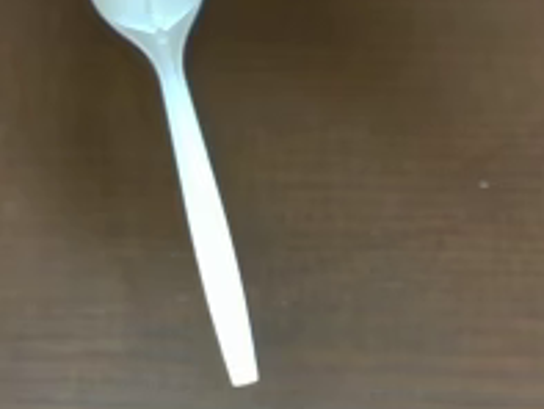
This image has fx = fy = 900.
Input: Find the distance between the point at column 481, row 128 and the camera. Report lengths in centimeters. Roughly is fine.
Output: approx. 29 centimeters
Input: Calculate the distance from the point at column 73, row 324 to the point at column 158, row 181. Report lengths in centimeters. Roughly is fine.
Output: approx. 5 centimeters
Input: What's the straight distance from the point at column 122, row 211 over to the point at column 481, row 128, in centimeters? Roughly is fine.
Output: approx. 11 centimeters
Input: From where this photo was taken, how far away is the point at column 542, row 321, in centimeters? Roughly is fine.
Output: approx. 28 centimeters
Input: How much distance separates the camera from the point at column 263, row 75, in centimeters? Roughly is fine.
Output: approx. 28 centimeters
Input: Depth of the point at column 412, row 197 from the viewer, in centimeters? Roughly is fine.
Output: approx. 28 centimeters
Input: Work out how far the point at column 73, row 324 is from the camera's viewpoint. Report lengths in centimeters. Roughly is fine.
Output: approx. 27 centimeters
